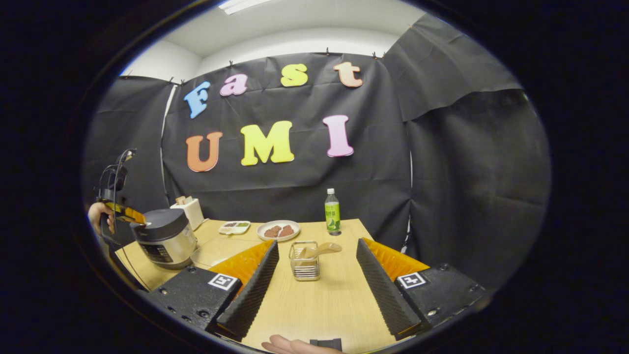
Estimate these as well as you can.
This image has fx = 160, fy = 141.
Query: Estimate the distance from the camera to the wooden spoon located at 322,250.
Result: 30.0 centimetres
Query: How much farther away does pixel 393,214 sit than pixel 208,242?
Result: 39.8 centimetres
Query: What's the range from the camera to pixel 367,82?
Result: 92.6 centimetres
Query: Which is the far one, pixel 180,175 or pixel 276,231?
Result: pixel 180,175
